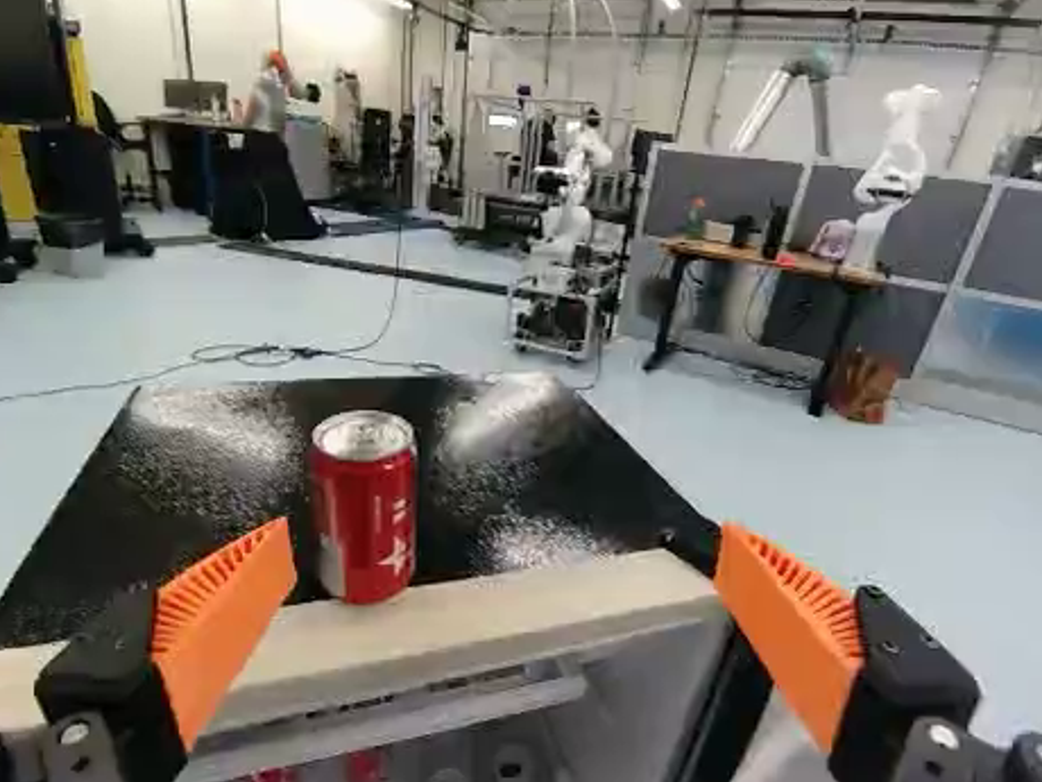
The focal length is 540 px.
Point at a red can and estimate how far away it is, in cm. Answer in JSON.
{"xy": [363, 452], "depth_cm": 28.7}
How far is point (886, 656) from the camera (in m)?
0.117
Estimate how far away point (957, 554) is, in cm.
182.6
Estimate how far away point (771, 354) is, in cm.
335.4
